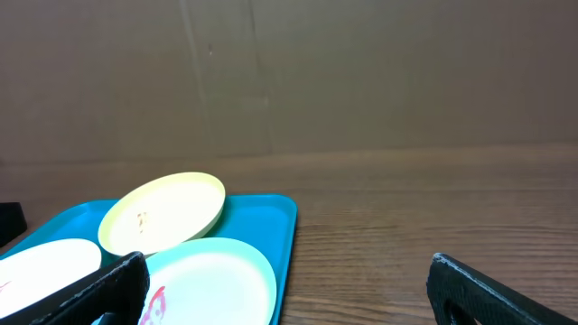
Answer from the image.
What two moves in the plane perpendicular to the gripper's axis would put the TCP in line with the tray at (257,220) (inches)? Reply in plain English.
To line the gripper up with the tray at (257,220) in its own frame, it should move 1.7 in to the left and 7.4 in down.

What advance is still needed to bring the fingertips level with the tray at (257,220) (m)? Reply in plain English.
Along where the gripper points, the separation between its tips and the tray at (257,220) is 0.285 m.

